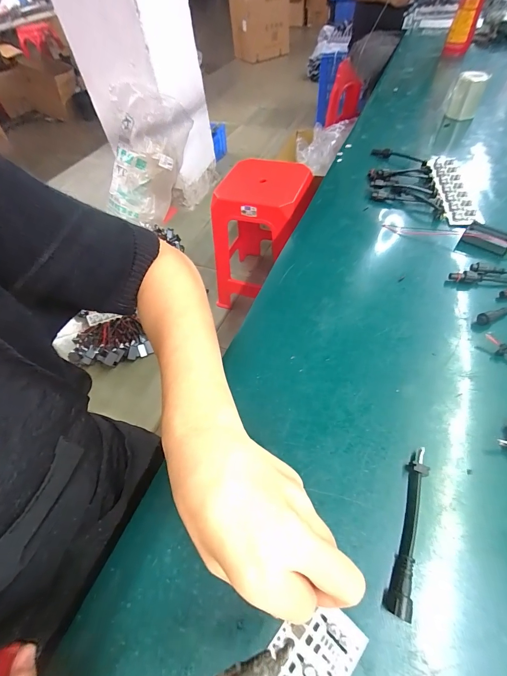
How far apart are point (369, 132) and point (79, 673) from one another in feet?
2.633

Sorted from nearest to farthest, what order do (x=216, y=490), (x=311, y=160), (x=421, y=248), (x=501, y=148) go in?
(x=216, y=490), (x=421, y=248), (x=501, y=148), (x=311, y=160)

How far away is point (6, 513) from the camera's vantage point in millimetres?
200

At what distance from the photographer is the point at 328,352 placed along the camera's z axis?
1.011 ft

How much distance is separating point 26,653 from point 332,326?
1.054 ft

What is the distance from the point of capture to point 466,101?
590mm

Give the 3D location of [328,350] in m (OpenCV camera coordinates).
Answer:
(0.075, 0.012, 0.310)

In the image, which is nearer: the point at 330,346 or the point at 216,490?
the point at 216,490

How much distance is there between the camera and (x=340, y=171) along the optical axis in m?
0.510

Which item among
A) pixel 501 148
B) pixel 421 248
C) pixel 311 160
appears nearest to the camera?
pixel 421 248

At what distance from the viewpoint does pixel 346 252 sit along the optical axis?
0.381 metres

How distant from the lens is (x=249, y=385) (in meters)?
0.293

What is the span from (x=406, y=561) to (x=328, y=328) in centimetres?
20.0

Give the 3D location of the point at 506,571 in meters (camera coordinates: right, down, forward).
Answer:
(0.165, 0.152, 0.201)

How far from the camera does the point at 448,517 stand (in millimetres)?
222

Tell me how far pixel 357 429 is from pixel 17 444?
0.816 ft

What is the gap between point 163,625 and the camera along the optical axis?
198mm

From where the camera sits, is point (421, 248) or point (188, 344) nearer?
point (188, 344)

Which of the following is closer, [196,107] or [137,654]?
[137,654]

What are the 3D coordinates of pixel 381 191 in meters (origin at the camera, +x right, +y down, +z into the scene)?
(0.189, -0.216, 0.456)

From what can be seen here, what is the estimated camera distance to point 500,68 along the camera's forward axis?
2.722 ft

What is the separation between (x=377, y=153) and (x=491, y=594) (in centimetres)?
59.6

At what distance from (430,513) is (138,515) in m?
0.218
